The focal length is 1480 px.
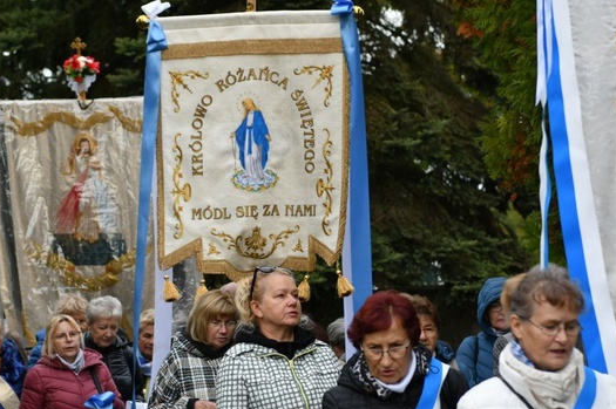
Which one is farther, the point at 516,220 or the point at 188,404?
the point at 516,220

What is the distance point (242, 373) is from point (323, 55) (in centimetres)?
310

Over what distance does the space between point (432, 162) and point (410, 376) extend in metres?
13.9

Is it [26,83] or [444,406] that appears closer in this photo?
[444,406]

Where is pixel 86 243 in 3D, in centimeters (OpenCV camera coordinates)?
(-231, 40, 1546)

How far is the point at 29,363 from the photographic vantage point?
39.0ft

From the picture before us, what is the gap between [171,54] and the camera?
31.1ft

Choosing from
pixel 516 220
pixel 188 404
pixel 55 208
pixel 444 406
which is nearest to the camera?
pixel 444 406

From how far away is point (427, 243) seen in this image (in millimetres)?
19244

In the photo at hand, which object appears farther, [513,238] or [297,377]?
[513,238]

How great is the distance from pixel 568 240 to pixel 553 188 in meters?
2.23

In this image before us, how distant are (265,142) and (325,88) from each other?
0.51 m

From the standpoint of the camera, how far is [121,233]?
15.5 metres

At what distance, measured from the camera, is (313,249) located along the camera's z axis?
365 inches

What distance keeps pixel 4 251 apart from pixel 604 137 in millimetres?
9625

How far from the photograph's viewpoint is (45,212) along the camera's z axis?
50.9 ft

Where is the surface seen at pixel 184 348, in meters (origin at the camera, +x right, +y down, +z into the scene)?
(-0.68, 0.80, 8.19)

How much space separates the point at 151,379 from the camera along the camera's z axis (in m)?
9.45

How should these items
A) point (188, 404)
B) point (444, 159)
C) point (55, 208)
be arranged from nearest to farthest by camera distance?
1. point (188, 404)
2. point (55, 208)
3. point (444, 159)

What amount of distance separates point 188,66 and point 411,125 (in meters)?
10.3

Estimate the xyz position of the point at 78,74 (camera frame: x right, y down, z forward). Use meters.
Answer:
(-2.34, -1.32, 15.05)

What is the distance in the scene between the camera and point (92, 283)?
1542 cm

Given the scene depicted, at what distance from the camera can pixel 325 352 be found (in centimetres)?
716
